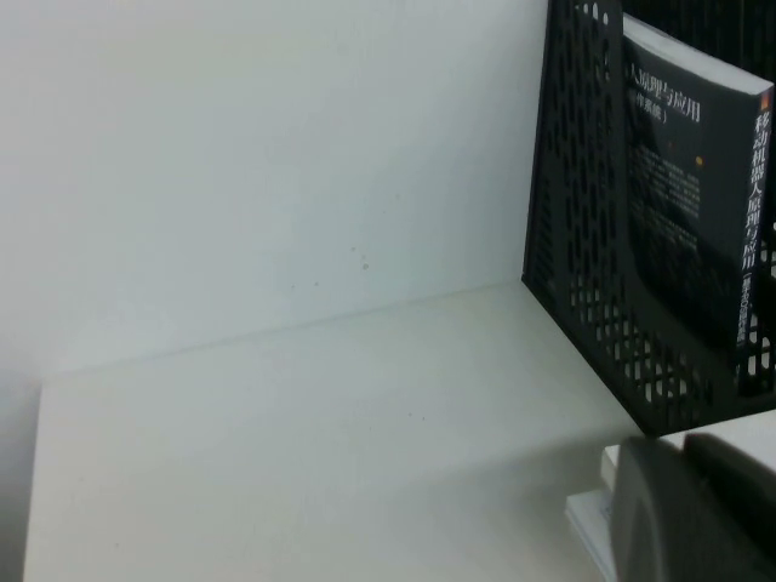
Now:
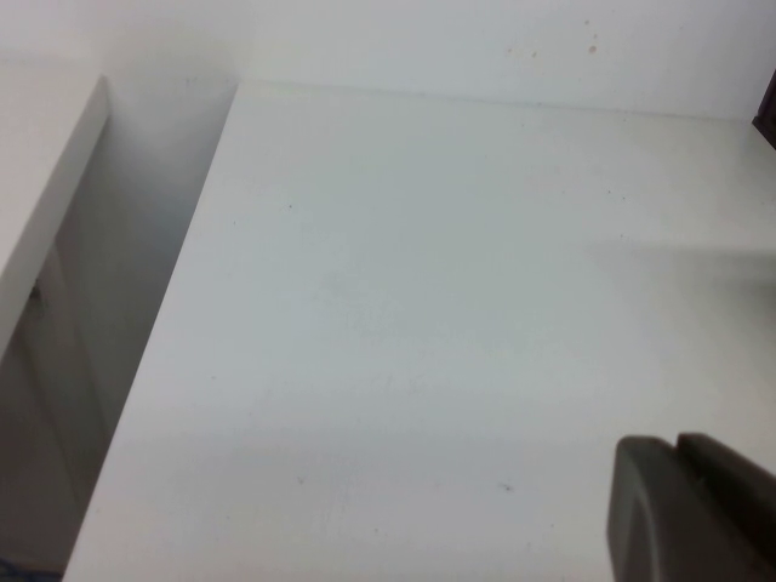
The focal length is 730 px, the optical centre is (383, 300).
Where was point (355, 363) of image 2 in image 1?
out of view
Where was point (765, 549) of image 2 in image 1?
on the gripper
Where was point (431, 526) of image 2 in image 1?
out of view
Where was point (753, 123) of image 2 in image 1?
[522, 280]
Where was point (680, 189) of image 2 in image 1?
[468, 387]
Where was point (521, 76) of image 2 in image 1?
[310, 301]
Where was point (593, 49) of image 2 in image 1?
[365, 265]
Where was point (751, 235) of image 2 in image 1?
[532, 425]
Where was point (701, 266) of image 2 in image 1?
[495, 479]
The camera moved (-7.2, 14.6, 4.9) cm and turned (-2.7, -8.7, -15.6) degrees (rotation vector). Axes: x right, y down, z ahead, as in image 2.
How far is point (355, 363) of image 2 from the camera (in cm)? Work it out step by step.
Match in image 1: out of view, so can't triangulate
Estimated depth ≈ 34.8 cm
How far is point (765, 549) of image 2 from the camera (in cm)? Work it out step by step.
Match in image 1: it moves with the camera, so can't triangulate
Estimated depth ≈ 8.0 cm
